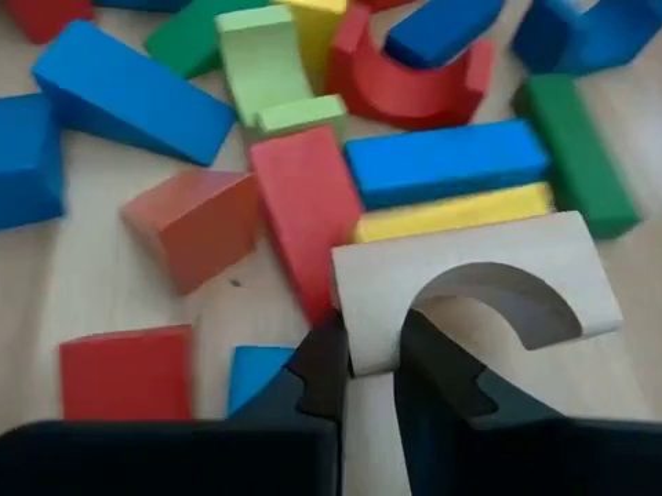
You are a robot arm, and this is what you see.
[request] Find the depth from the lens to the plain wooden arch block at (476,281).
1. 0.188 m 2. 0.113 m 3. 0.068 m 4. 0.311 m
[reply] 2
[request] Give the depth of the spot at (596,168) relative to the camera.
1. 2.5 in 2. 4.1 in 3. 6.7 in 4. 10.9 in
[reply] 3
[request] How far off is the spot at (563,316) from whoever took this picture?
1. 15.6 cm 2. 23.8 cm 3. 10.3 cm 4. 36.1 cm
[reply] 3
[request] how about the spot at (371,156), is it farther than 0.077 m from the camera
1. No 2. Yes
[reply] 2
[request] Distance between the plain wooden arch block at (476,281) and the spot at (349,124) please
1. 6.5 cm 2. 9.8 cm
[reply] 2
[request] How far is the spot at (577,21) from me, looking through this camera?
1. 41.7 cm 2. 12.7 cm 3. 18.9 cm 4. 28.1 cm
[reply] 3
